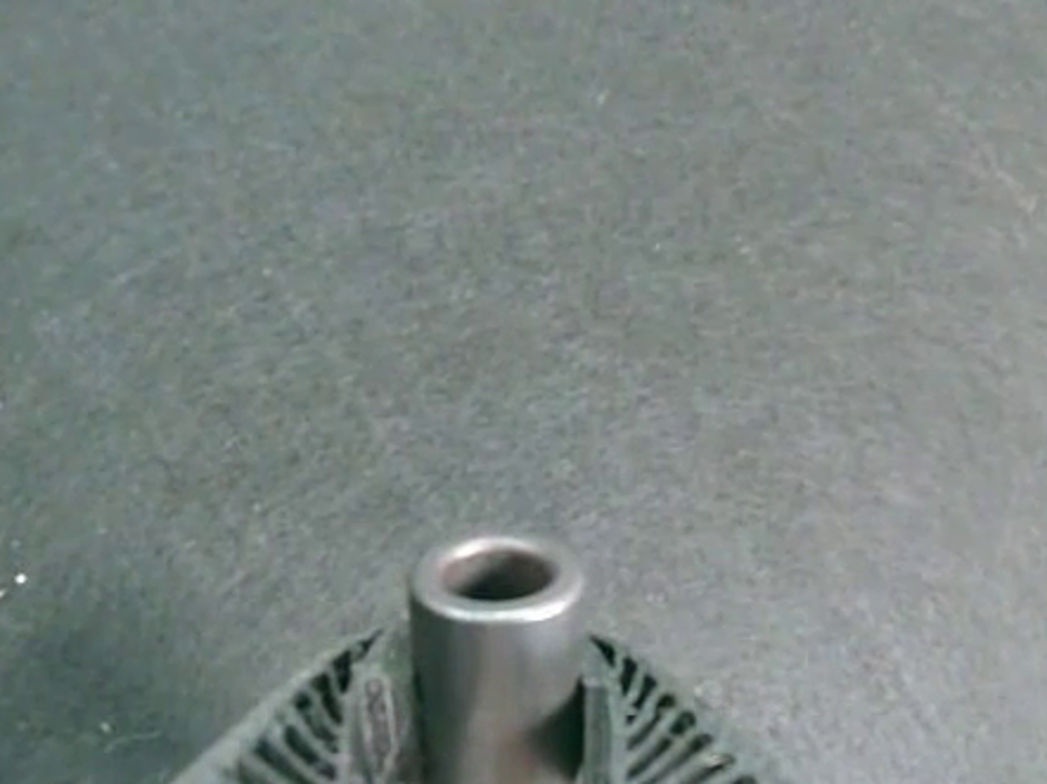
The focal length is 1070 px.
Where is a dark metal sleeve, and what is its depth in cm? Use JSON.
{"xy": [486, 725], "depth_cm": 11.9}
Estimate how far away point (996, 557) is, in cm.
22.3
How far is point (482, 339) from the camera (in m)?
0.193
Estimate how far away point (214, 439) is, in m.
0.172
